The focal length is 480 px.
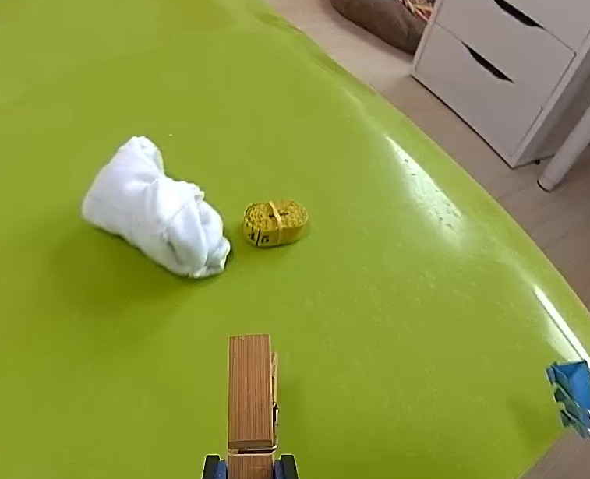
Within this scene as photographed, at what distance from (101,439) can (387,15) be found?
1.282m

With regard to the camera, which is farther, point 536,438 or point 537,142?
point 537,142

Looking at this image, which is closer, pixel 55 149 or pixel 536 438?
pixel 536 438

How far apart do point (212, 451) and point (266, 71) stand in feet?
0.861

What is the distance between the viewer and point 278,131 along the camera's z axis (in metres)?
0.288

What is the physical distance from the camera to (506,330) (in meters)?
0.229

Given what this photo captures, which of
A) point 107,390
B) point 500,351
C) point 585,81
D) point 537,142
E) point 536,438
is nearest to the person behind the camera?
point 107,390

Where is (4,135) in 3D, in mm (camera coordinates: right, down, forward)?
(-173, -74, 253)

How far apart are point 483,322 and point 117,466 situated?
0.184m

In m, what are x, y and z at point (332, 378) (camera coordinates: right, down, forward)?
(0.016, 0.057, 0.193)

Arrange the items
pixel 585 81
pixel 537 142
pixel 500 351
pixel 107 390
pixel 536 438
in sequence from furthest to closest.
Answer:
pixel 537 142, pixel 585 81, pixel 500 351, pixel 536 438, pixel 107 390

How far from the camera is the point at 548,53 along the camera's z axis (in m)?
0.806

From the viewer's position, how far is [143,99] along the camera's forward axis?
0.948 ft

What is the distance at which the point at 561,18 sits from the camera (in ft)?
2.445

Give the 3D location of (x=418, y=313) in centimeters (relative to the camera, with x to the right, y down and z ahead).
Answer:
(6.0, 3.4, 22.4)

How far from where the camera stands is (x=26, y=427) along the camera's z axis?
15.5cm

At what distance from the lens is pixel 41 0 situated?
37.6 centimetres

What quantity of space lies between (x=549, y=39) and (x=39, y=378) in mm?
982

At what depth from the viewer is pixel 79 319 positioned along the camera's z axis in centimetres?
18.8

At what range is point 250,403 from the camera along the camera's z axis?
121mm

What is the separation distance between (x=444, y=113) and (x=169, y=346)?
1.020 m

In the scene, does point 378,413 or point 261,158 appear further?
point 261,158

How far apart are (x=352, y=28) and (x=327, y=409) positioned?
1269 millimetres
